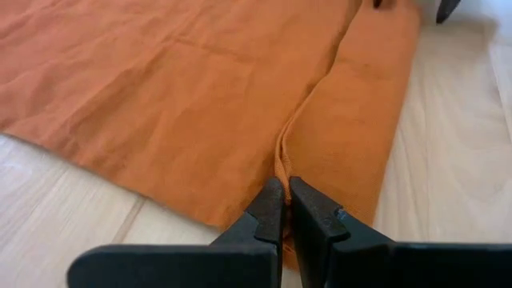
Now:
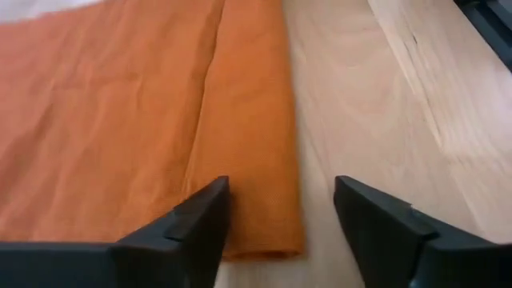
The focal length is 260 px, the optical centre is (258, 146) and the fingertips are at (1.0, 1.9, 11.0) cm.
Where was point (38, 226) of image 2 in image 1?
[131, 161]
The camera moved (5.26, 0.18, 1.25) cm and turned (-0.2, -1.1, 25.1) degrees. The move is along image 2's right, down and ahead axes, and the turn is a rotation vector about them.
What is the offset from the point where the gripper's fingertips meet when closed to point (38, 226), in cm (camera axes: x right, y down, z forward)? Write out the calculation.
In image 1: (131, 161)
Lens distortion: small
Without the rotation = (131, 161) rotated by (0.2, 1.1, -25.1) degrees = (155, 211)
Parallax in x = 155 - 38 = 117 px
Pixels from centre = 155 - 258 = -103 px
Depth = (focal length * move right - pixels from centre * move ahead) / parallax = (260 * 5.26 - (-103) * 1.25) / 117 = (1367.6 - (-128.75)) / 117 = 1496.35 / 117 = 12.8 cm
Right of the camera ~ -11.0 cm
Down from the camera ~ 4.0 cm
From the fingertips = (right, down, depth) - fingertips = (-11.0, 4.0, 12.8) - (1.0, 1.9, 11.0) = (-12.0, 2.1, 1.8) cm
Is that point where the fingertips would close? no
